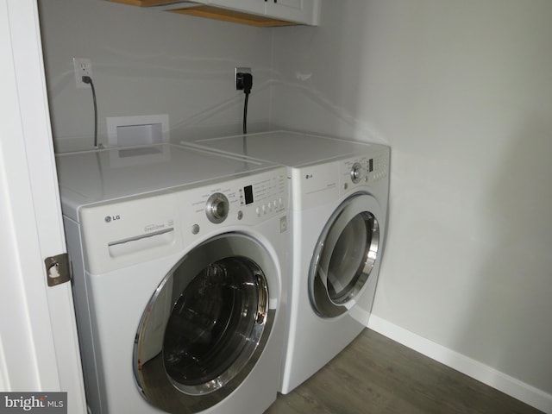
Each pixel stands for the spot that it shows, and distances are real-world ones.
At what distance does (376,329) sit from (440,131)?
3.34 ft

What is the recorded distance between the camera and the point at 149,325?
95 cm

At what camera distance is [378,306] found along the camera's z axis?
2002 mm

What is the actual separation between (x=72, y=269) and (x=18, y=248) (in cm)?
28

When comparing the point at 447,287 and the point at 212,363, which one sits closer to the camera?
the point at 212,363

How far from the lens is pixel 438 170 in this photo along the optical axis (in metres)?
1.68

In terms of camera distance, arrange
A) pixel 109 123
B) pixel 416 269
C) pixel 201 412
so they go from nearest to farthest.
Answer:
pixel 201 412 < pixel 109 123 < pixel 416 269

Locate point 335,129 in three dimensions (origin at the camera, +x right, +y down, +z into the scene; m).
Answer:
(0.29, -0.38, 1.98)

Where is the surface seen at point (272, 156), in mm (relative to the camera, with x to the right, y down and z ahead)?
(-14, -182, 1446)

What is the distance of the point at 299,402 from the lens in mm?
1558

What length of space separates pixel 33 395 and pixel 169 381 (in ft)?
1.22

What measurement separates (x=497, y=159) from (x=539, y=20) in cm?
49

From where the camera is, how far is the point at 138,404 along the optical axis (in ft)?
3.24

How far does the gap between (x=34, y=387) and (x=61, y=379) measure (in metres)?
0.05

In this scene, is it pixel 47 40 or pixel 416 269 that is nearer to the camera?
pixel 47 40

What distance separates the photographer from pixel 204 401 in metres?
1.15

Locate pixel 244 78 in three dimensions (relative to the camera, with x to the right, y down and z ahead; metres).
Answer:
(-0.16, -0.65, 2.02)

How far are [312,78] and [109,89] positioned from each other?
984 millimetres

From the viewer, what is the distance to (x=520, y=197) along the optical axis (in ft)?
4.91

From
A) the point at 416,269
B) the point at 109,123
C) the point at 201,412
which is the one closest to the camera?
the point at 201,412

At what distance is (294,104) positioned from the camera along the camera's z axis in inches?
83.9

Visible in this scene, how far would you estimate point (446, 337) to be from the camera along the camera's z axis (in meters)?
1.80

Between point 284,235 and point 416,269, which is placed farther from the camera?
point 416,269
